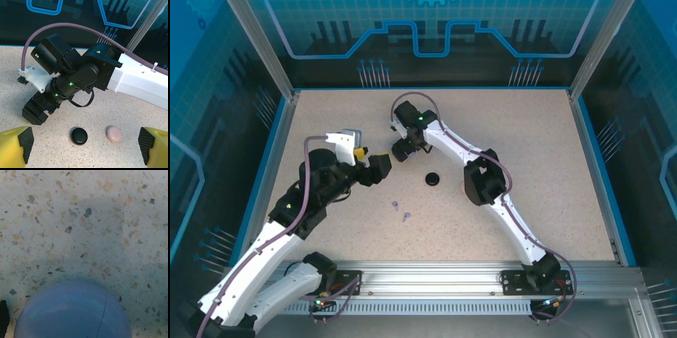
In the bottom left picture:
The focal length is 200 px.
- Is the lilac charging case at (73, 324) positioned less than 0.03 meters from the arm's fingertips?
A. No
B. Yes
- B.
